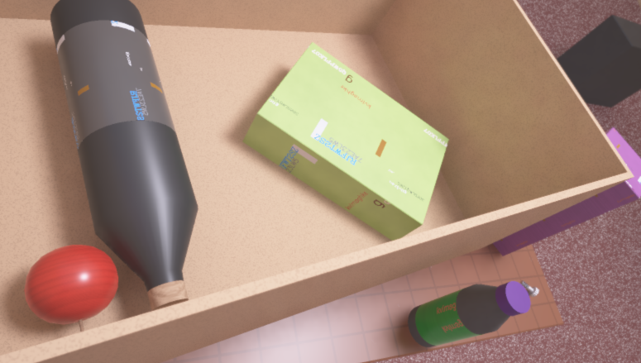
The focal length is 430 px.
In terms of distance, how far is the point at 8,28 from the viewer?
18.14 inches

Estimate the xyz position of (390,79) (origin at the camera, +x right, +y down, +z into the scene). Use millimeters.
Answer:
(115, -166, 701)

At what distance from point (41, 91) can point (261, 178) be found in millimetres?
244

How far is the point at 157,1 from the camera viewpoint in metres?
0.516

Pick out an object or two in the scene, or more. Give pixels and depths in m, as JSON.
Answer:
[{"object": "box", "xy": [351, 143], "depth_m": 0.512}, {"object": "bottle", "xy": [126, 139], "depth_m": 0.365}]

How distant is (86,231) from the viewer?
400 mm

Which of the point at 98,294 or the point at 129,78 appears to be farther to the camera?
the point at 129,78

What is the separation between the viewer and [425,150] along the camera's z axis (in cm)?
56.4

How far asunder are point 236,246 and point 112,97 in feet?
0.613

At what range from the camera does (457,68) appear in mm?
597

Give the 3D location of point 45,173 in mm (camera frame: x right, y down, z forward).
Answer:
(-261, -8, 409)

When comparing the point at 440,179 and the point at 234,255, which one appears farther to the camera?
the point at 440,179

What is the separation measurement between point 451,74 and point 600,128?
0.210 m

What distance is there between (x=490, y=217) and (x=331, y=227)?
0.231 m

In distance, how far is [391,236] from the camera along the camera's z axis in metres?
0.541

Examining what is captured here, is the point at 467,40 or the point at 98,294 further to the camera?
the point at 467,40

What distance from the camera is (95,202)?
0.355 metres

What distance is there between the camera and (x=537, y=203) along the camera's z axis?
0.350 meters
